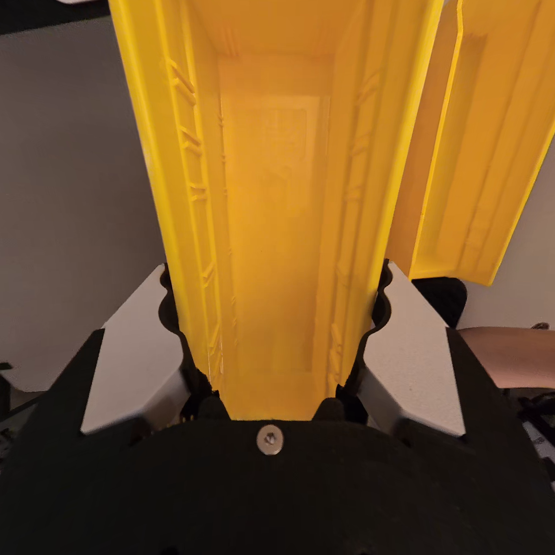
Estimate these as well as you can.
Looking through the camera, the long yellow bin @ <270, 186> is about 17.7 cm away.
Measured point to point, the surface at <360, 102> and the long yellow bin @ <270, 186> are 7.8 cm apart.
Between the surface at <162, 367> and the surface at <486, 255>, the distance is 37.1 cm.
